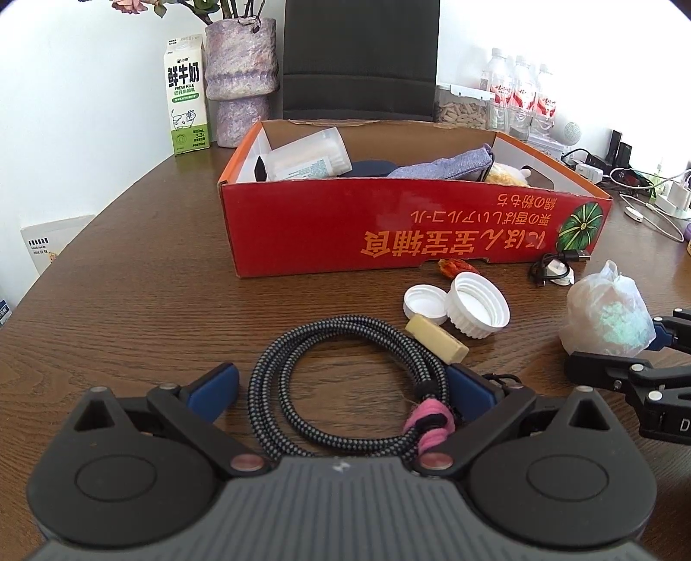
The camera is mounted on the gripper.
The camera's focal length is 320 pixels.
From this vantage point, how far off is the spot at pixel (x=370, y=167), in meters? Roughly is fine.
0.33 m
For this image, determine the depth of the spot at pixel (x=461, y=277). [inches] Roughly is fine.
7 in
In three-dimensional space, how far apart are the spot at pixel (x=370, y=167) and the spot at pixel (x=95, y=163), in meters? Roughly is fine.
0.74 m
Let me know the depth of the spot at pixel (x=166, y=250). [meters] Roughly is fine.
0.25 m
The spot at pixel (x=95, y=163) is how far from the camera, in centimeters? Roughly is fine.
60 cm
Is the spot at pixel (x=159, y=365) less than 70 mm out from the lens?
no
